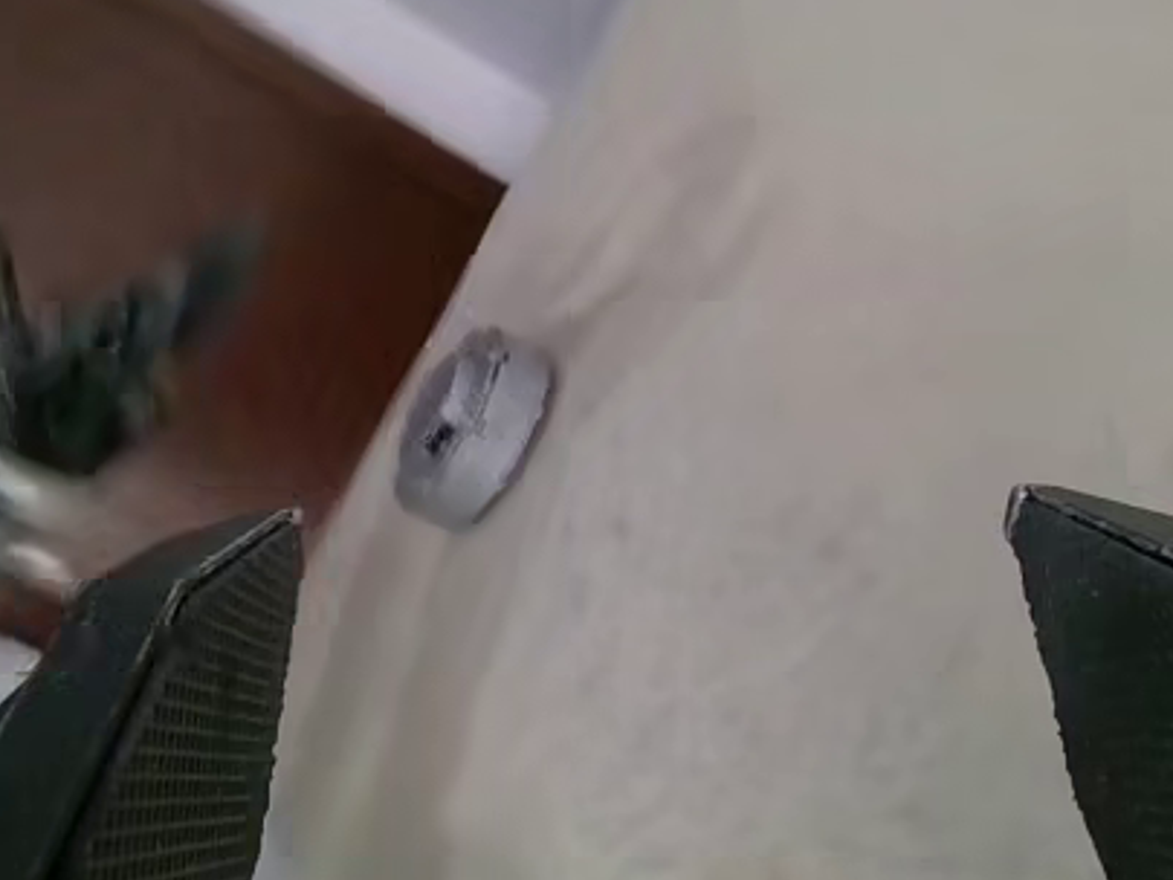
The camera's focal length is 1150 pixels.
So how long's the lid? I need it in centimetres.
9.4
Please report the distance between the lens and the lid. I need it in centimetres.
51.0
